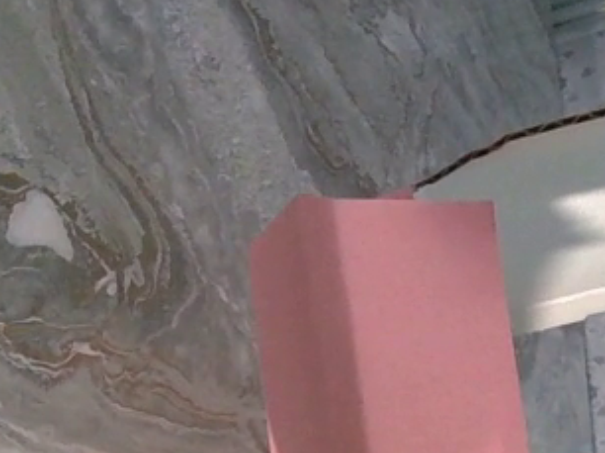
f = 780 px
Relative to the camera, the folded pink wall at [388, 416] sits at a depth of 90 millimetres.
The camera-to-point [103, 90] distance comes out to 260 millimetres.
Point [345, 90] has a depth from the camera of 395 millimetres.
